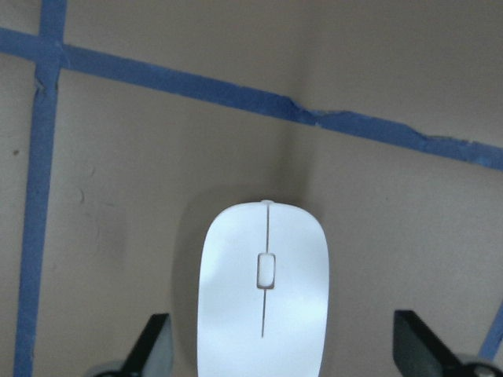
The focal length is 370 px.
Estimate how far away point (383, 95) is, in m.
0.159
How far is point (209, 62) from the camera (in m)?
0.154
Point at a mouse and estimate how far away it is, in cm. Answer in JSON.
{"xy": [264, 274], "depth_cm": 15.7}
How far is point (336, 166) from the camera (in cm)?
16.7
